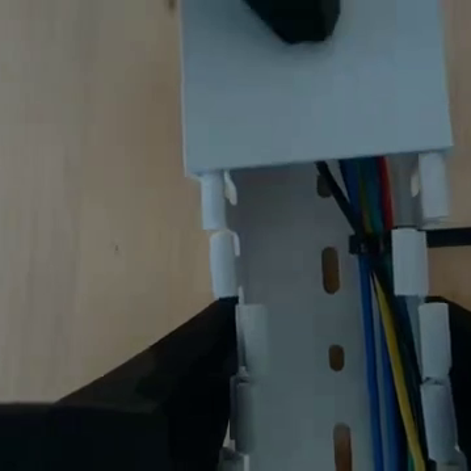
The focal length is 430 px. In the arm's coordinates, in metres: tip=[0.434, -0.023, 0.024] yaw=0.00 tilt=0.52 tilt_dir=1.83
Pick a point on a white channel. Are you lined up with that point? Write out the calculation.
White channel: at (287, 287)
Spot straight below the gripper: (337, 312)
Error right in the image ~ -0.015 m
Error up in the image ~ 0.007 m
Image right, in the arm's axes = (cos(yaw), sin(yaw)) = (cos(0.00), sin(0.00)) = (1.000, 0.000)
Image up, in the arm's axes = (-sin(yaw), cos(yaw)) = (0.000, 1.000)
Move = error right * image right + error up * image up = -0.015 * (1.000, 0.000) + 0.007 * (0.000, 1.000) = (-0.015, 0.007) m
Goal = tip + move = (0.434, -0.023) + (-0.015, 0.007) = (0.419, -0.016) m
Distance to move = sqrt((-0.015)**2 + 0.007**2) = 0.017 m
Lined up (within 0.02 m)? 0.017 < 0.02, so yes
